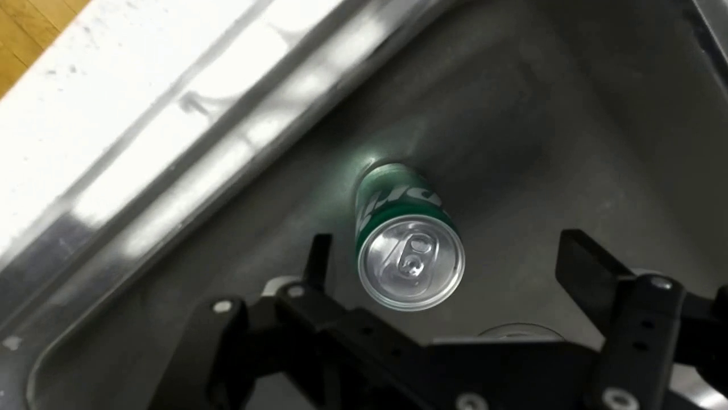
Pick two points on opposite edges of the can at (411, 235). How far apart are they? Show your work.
Physical span ≈ 5.0 cm
Edge pixels: (356, 243), (455, 230)
Apparent span = √((455 − 356)² + (243 − 230)²) = 100 px
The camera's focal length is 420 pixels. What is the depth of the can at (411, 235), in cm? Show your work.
Distance from the camera = focal length × physical span / apparent span = 420 × 5.0 / 100 = 21.0 cm
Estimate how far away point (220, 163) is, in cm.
17.1
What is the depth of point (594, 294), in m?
0.133
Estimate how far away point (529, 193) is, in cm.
30.5
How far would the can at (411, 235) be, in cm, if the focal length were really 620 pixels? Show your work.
Distance from the camera = focal length × physical span / apparent span = 620 × 5.0 / 100 = 31.0 cm
